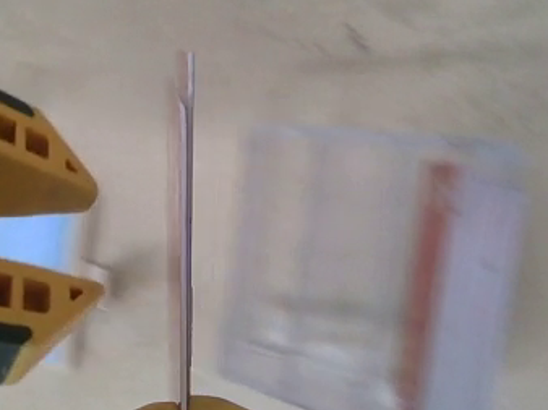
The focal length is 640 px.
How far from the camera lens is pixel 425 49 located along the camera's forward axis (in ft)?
0.910

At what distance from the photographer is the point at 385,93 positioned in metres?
0.284

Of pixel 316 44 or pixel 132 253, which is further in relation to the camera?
pixel 132 253

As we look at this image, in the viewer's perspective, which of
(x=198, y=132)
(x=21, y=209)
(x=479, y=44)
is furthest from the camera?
(x=198, y=132)

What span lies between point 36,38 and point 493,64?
0.250m

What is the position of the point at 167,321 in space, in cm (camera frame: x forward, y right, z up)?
(32.5, -5.5, -6.0)

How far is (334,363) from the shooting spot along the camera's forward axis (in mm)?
291

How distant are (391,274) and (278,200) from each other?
0.061 m

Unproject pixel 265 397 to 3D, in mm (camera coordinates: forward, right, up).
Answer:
(304, -5, -91)

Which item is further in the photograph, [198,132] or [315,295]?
[198,132]

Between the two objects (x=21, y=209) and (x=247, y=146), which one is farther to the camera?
(x=247, y=146)

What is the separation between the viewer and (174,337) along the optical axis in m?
0.324

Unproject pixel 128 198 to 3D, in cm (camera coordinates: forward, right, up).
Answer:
(33.6, -7.8, 0.3)

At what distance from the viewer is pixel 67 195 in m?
0.220

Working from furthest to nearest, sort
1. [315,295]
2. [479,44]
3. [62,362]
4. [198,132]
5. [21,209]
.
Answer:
[62,362] → [198,132] → [315,295] → [479,44] → [21,209]

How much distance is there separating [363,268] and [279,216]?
45 mm

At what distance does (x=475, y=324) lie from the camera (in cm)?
26.9

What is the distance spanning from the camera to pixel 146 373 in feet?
1.083

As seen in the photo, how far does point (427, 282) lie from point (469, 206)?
0.035m

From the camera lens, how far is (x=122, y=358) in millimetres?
336

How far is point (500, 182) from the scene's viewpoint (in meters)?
0.266

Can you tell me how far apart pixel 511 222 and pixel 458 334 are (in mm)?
50

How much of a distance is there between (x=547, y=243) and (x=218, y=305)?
146 mm
